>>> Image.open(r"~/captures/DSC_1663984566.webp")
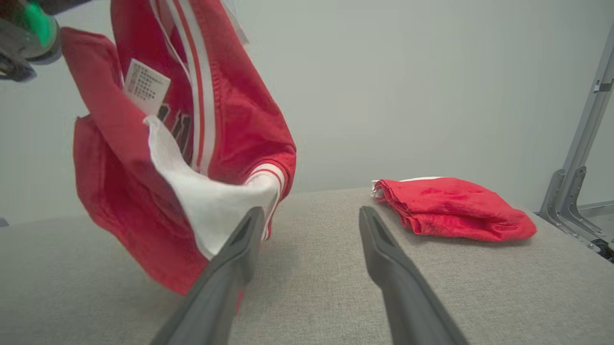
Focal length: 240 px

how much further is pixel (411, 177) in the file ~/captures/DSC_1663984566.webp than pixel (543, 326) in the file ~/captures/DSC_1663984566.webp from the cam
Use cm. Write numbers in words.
Fifty-nine centimetres.
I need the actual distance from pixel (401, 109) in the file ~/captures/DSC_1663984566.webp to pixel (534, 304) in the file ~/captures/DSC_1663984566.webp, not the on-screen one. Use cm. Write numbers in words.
Sixty centimetres.
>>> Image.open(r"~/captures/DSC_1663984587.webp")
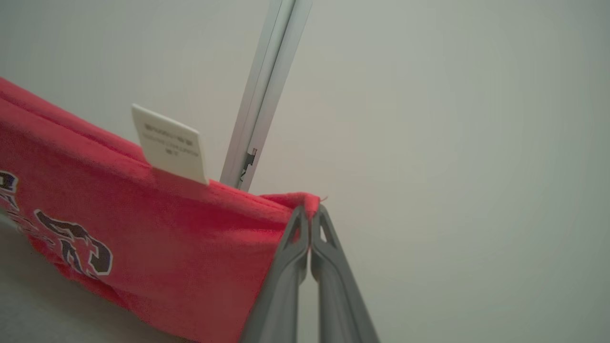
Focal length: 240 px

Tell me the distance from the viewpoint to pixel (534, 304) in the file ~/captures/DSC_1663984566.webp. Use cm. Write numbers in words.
Twenty centimetres.
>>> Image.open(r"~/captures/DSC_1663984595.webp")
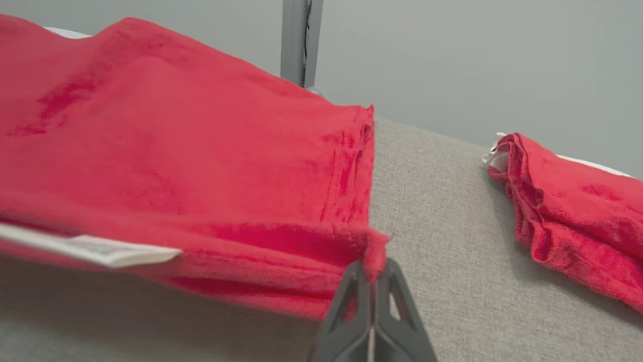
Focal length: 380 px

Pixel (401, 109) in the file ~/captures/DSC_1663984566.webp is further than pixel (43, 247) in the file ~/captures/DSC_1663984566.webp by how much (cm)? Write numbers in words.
Thirty-four centimetres.
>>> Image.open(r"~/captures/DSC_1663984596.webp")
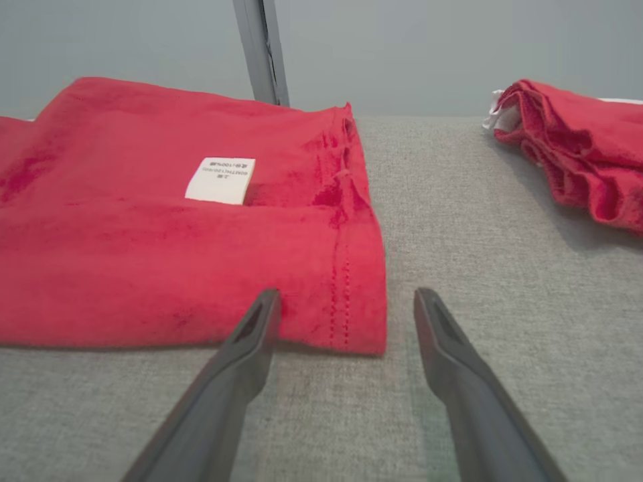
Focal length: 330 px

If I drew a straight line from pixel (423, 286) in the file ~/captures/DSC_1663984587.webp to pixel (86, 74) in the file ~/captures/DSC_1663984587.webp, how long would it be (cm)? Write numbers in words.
Eighty-five centimetres.
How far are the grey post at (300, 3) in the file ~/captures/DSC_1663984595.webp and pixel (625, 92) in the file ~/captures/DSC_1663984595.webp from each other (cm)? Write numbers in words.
Fifty-three centimetres.
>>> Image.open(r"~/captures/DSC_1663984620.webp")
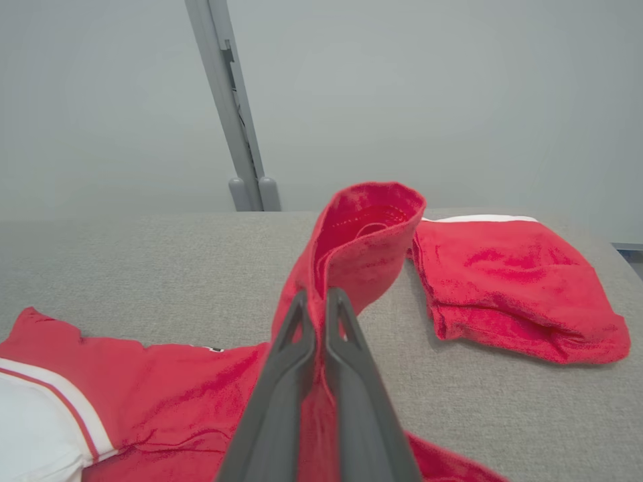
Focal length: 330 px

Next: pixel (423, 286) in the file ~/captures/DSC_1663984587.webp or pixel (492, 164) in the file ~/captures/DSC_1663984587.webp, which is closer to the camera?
Pixel (492, 164) in the file ~/captures/DSC_1663984587.webp.
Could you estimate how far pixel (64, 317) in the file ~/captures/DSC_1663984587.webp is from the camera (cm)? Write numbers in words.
Twenty-two centimetres.
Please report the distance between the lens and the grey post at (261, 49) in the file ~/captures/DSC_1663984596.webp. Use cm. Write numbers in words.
Sixty centimetres.
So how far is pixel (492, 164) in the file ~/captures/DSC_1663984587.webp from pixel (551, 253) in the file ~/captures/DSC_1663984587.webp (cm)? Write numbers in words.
Nineteen centimetres.
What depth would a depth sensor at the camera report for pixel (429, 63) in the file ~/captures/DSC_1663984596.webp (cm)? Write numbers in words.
Fifty-five centimetres.
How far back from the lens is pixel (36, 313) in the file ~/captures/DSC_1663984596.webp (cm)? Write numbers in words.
Twelve centimetres.
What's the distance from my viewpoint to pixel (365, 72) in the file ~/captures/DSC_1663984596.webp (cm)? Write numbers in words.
Fifty-eight centimetres.
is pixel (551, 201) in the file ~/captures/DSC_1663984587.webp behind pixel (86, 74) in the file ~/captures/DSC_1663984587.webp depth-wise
No.
